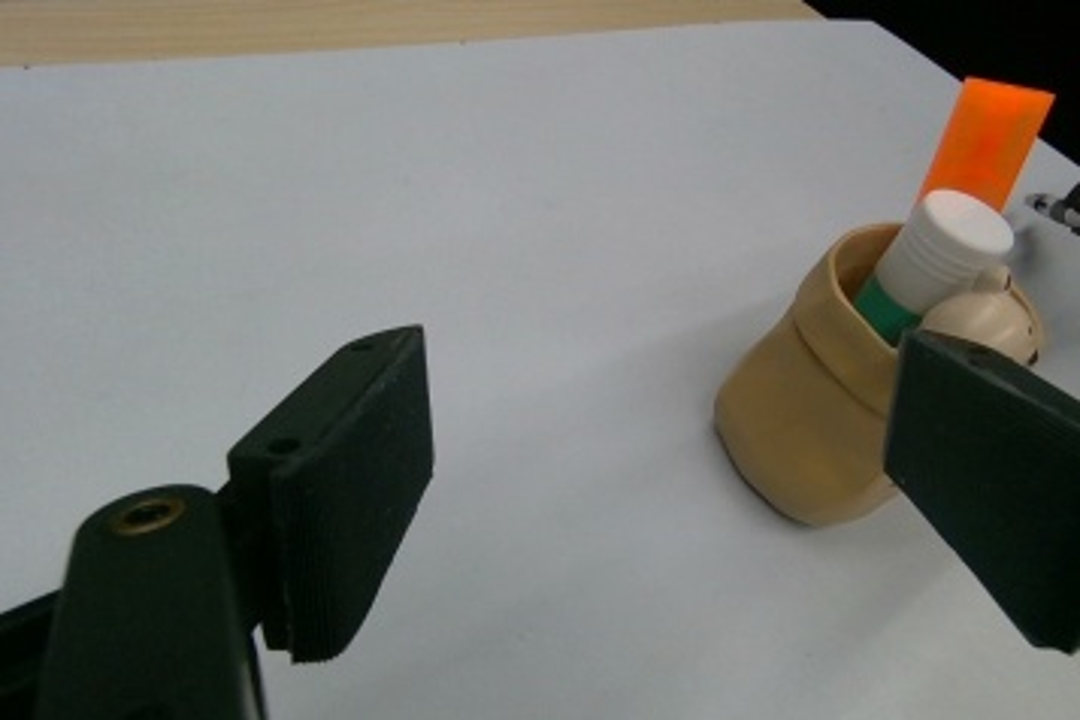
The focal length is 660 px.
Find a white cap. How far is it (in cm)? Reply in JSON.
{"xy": [954, 240], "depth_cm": 16.8}
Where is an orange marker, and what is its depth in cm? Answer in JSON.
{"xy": [996, 113], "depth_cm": 19.0}
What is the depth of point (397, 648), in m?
0.17
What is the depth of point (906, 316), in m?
0.18
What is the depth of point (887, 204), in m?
0.38
